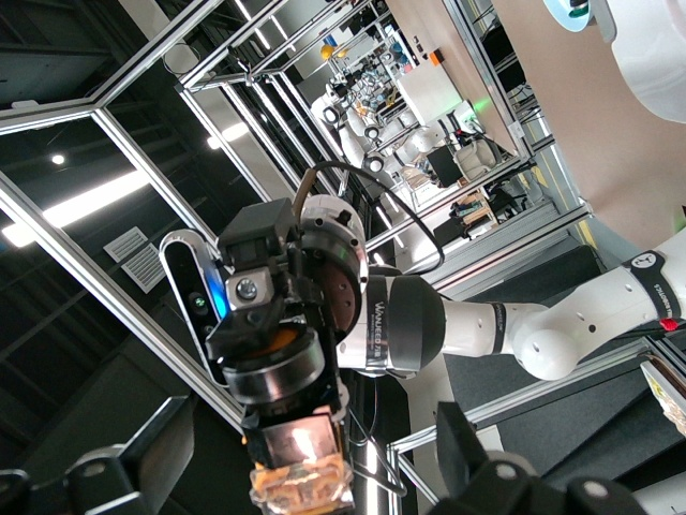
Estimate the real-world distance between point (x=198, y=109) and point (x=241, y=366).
2.155 m or so.
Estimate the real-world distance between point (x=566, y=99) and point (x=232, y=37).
1.450 m or so.
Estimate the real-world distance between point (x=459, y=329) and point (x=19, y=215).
0.984 m or so.
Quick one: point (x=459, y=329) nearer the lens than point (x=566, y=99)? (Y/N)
Y
